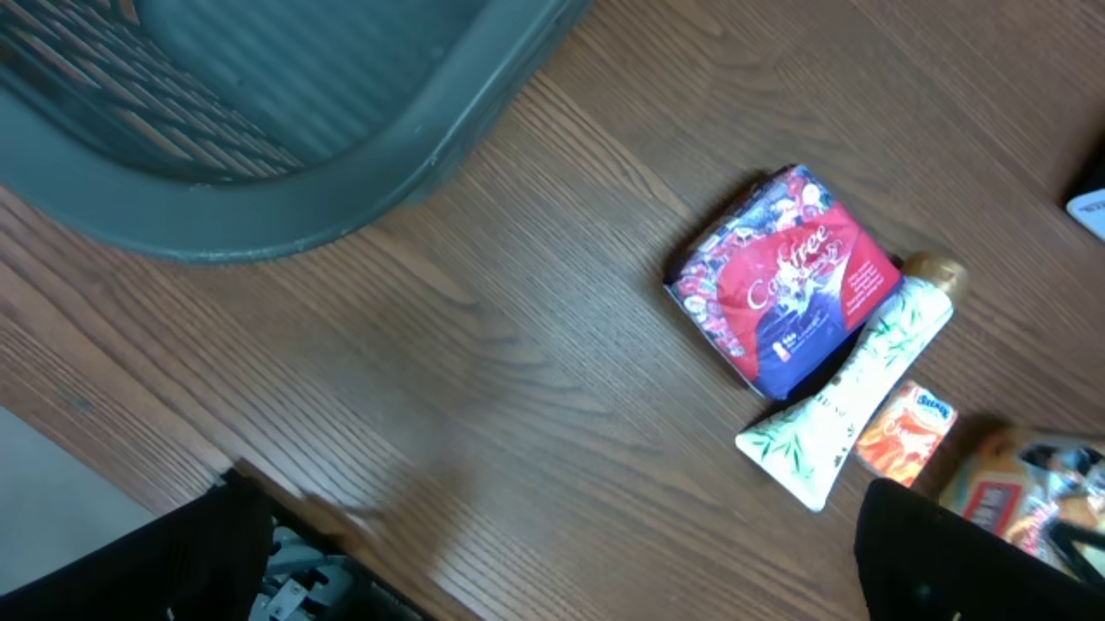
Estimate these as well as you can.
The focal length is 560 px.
**Does the packet seen at column 784, row 276 stretch wider than 100 mm? Format: JSON**
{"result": true}

